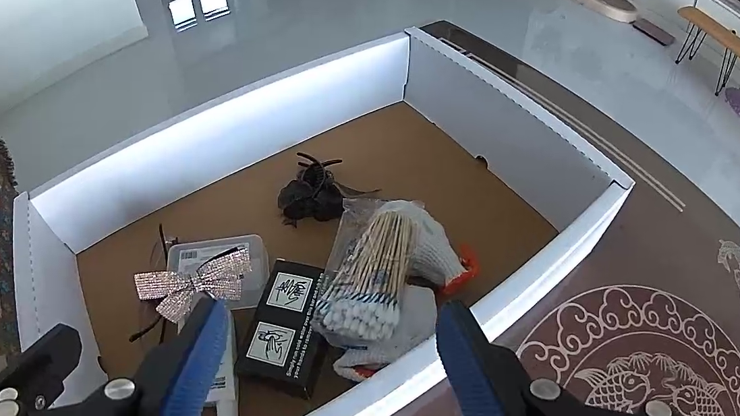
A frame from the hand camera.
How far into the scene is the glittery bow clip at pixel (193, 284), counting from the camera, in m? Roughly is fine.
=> Its depth is about 0.27 m.
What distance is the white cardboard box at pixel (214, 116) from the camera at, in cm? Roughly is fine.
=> Estimated at 38 cm.
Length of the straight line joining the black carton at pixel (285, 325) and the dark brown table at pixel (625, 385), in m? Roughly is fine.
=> Looks like 0.29 m.
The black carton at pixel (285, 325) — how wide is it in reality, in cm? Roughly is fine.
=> Looks like 5 cm.
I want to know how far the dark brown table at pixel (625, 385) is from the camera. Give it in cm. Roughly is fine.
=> 26 cm.
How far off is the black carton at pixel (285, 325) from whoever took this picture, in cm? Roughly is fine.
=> Close to 29 cm.
